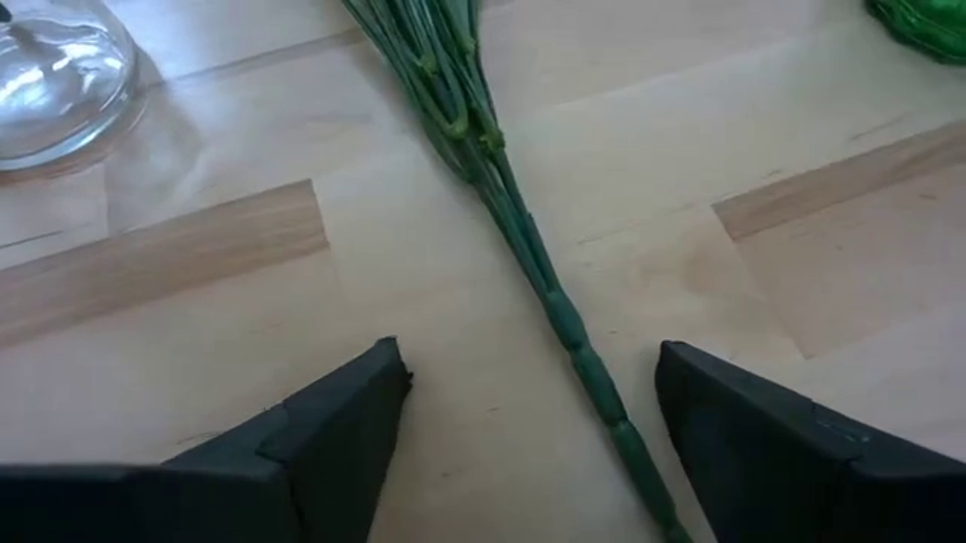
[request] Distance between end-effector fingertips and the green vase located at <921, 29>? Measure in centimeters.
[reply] 15.2
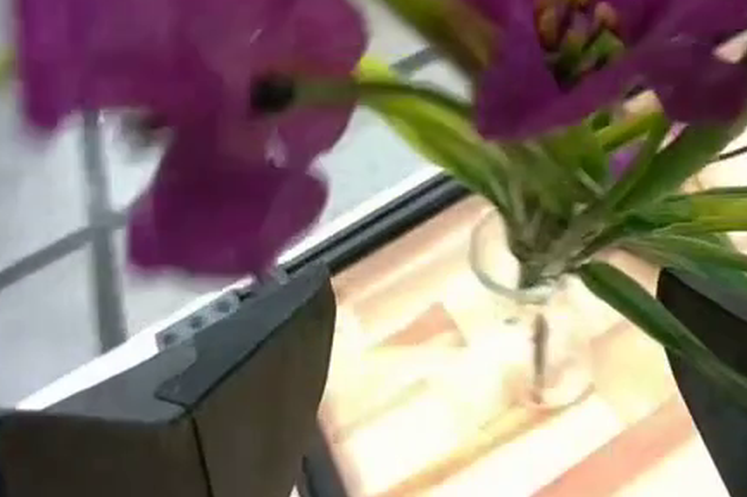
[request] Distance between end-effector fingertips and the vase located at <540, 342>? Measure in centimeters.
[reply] 24.8
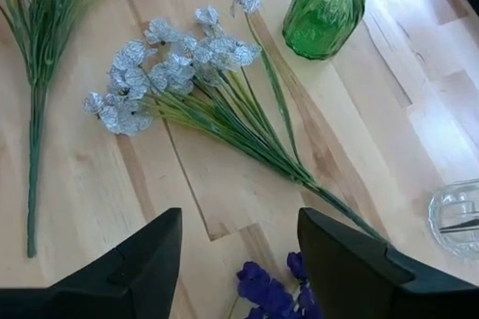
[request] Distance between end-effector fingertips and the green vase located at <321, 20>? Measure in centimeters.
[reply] 23.3
